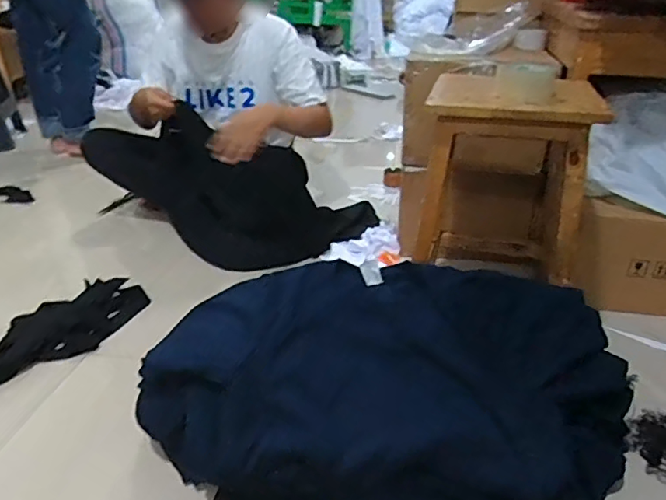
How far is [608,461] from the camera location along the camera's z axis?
70.8 cm

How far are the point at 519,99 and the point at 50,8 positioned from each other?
6.167 feet

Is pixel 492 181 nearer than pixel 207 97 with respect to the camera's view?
Yes

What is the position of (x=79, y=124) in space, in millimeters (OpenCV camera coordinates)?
(-1006, -499, 2160)

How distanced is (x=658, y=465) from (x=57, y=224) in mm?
2261

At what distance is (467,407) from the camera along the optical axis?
74.0 centimetres

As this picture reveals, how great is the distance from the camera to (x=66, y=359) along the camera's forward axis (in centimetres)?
102.9

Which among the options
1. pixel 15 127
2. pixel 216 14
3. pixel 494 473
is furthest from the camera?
pixel 15 127

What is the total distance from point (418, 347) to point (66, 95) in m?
1.93

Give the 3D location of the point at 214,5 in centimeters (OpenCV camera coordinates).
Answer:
(-34.7, -72.3, 159.7)

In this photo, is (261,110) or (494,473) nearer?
(494,473)

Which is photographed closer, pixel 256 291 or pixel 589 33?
pixel 256 291

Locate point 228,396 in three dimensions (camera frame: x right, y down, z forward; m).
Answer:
(-0.144, 0.203, 0.711)

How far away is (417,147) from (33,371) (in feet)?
3.07

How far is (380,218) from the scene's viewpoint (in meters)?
1.63

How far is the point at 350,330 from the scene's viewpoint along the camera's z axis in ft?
2.62

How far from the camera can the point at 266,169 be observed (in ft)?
4.87

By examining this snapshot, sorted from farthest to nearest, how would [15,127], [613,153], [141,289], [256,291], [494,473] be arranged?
[15,127] > [141,289] > [613,153] > [256,291] > [494,473]

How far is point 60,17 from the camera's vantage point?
6.629 feet

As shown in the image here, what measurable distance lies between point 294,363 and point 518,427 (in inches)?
13.30

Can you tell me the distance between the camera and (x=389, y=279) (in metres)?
0.85

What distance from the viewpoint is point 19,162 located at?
2.24 meters

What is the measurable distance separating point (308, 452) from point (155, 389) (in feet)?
0.79
